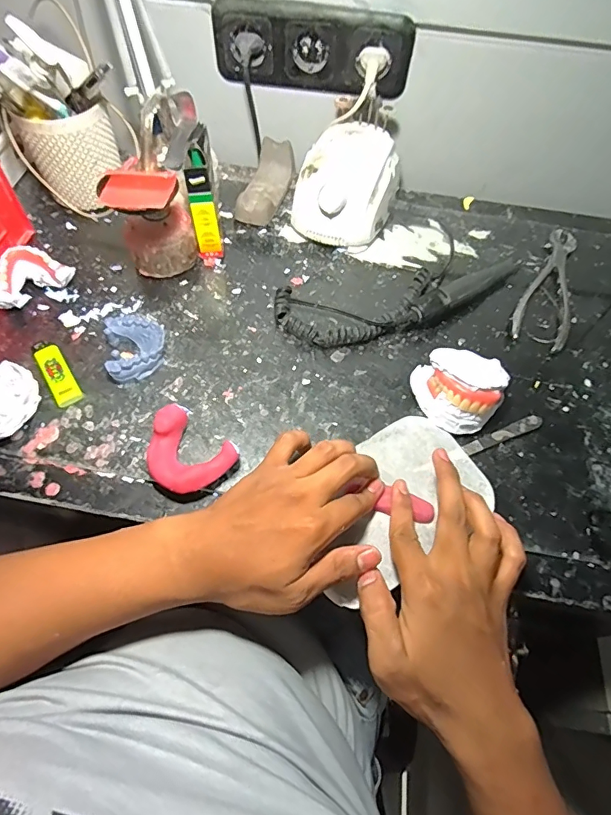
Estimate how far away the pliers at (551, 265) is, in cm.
53.2
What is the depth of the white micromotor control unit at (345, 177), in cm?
55.3
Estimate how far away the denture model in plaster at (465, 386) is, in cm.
43.0
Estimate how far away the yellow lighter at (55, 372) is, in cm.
44.3
